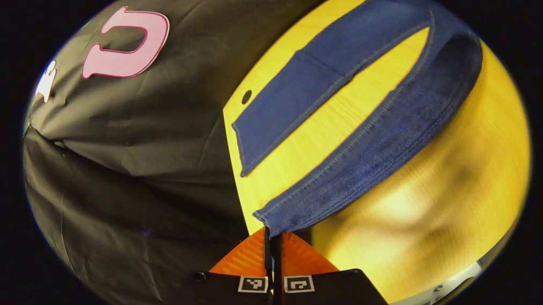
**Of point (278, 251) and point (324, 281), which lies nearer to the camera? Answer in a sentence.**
Of point (278, 251) and point (324, 281), the one in front from the camera's view is point (324, 281).

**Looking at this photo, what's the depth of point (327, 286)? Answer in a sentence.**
The distance from the camera to point (327, 286) is 5 cm.

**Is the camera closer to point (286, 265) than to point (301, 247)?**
yes

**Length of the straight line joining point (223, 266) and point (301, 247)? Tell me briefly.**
Straight-line distance, point (223, 266) to point (301, 247): 5 cm.

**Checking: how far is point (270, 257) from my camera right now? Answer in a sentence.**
From the look of it, point (270, 257) is 8 cm from the camera.

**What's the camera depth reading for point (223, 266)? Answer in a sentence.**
Point (223, 266) appears at a camera distance of 7 cm.

